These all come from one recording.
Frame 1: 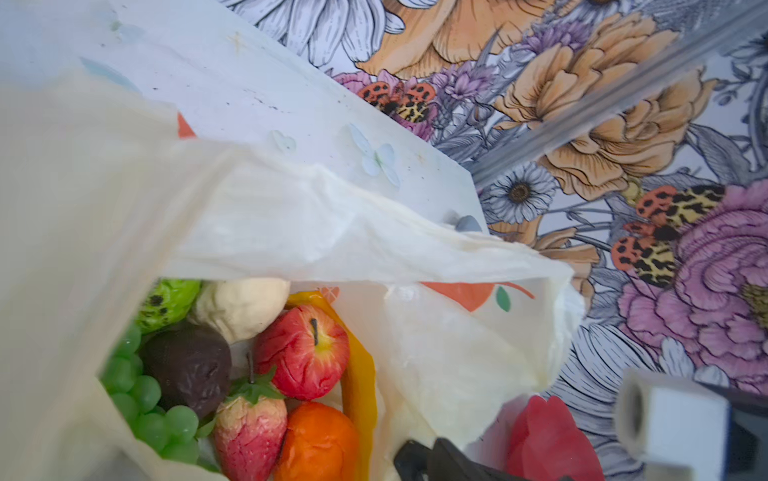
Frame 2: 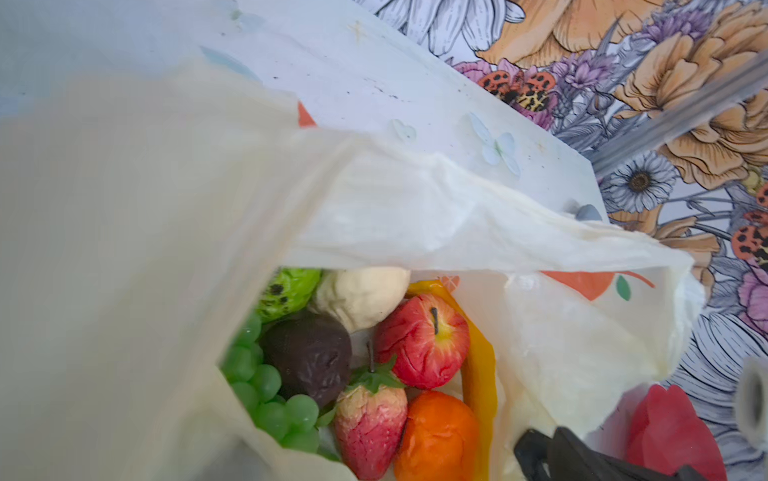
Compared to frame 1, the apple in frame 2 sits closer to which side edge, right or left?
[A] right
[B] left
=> A
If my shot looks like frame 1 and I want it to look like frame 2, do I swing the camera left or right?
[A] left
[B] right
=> A
